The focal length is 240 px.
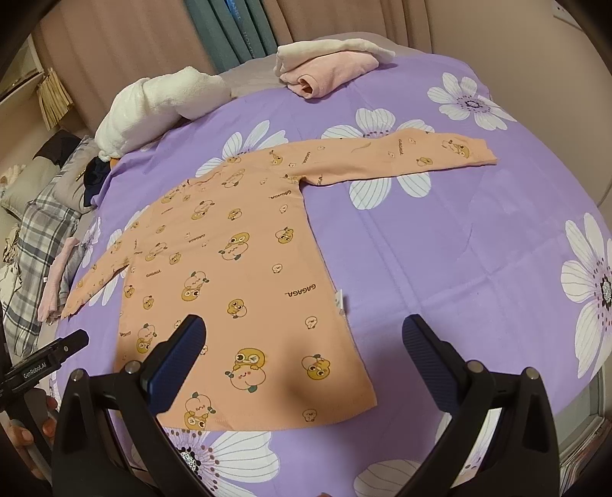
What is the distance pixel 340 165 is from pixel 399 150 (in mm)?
106

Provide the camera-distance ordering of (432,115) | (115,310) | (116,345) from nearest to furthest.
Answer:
(116,345) < (115,310) < (432,115)

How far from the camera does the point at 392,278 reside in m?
0.232

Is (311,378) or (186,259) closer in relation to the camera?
(311,378)

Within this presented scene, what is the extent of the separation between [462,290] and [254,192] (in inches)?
12.62

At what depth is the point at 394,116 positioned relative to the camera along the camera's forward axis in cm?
40.2

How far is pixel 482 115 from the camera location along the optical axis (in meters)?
0.352

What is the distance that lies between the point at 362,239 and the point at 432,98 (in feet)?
1.479

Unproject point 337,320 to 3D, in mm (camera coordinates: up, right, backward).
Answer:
(-70, 30, -220)

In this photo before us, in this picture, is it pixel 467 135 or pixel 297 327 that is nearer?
pixel 297 327

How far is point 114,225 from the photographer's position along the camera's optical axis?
1.616ft

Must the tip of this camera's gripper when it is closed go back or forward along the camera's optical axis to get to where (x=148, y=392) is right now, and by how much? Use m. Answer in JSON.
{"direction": "back", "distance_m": 0.076}

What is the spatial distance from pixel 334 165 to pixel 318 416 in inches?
12.85

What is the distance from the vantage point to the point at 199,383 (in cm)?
21.1

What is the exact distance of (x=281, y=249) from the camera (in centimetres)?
28.7

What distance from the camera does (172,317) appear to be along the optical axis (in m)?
0.271

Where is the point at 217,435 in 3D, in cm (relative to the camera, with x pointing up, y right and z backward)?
(-19.9, -9.6, -17.6)

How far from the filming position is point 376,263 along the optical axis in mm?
248

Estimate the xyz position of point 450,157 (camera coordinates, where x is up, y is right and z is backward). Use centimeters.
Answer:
(14.6, 22.9, -30.3)

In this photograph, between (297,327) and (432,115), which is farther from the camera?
(432,115)

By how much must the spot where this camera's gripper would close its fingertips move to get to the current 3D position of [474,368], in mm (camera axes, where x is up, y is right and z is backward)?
(-7, 60, 69)

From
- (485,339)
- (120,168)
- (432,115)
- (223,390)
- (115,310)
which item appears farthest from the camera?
(120,168)

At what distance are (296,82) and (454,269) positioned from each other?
20.49 inches

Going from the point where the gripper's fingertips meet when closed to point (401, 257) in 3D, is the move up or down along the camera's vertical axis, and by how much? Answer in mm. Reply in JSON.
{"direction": "up", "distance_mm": 27}

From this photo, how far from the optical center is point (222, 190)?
1.306 ft

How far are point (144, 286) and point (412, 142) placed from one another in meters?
0.511

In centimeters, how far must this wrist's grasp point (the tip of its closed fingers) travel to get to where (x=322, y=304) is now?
10.8
